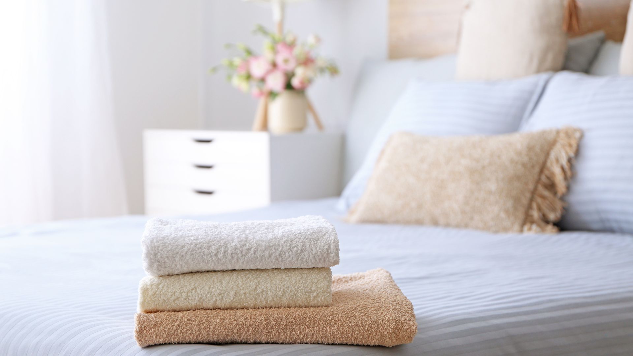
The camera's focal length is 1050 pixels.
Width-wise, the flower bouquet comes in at 0.35 meters.
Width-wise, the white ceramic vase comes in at 0.13 meters.
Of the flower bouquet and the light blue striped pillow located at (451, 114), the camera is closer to the light blue striped pillow.
